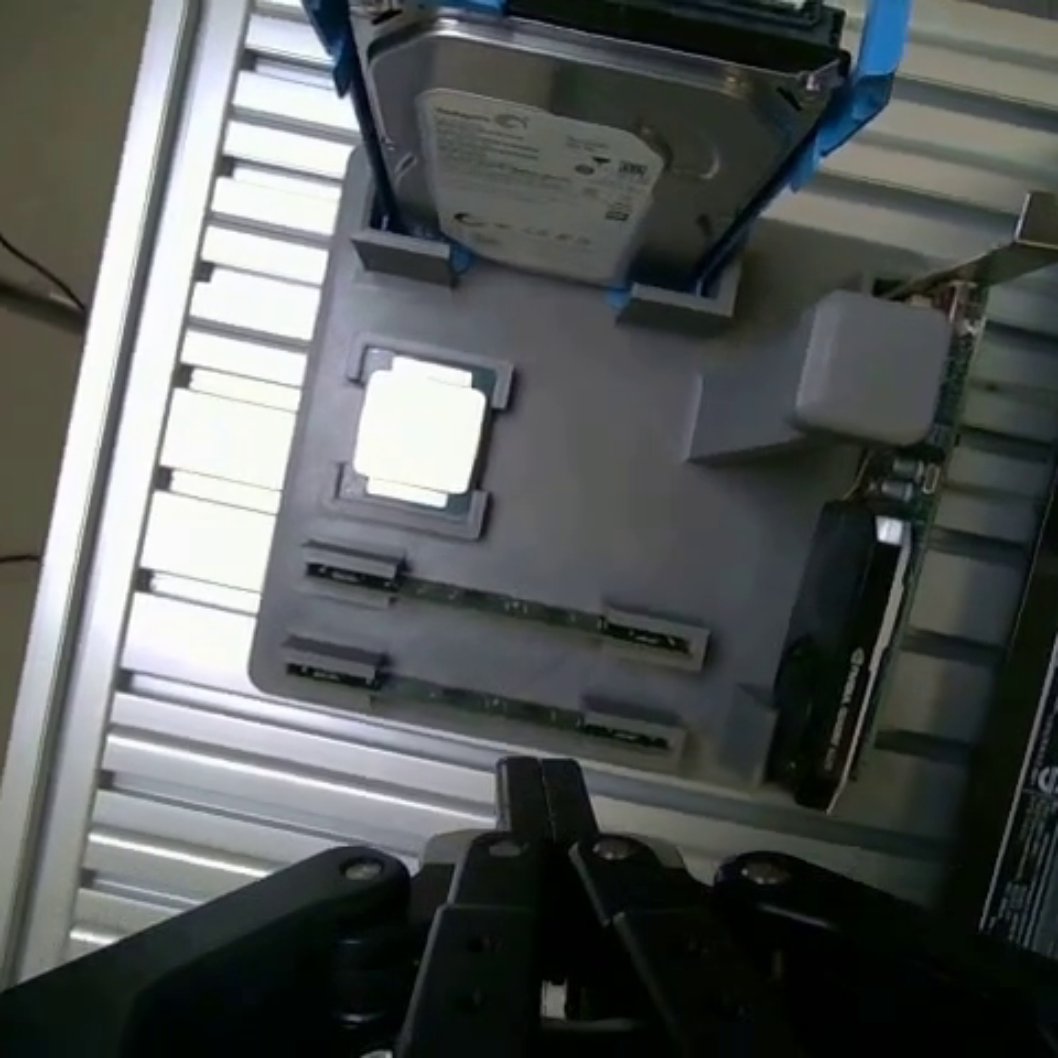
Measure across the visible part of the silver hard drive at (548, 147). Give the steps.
Real size ≈ 10.1 cm
Edges: (377, 134), (785, 167)
Size in pixels = √((785 − 377)² + (167 − 134)²) = 409 px
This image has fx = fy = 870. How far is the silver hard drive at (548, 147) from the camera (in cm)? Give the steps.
Depth = focal length × real size / size in pixels = 870 × 10.1 / 409 = 21.5 cm
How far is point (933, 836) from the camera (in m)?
0.330
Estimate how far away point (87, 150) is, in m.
1.188
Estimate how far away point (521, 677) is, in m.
0.320
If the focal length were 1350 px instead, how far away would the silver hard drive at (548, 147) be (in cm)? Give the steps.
Depth = focal length × real size / size in pixels = 1350 × 10.1 / 409 = 33.3 cm
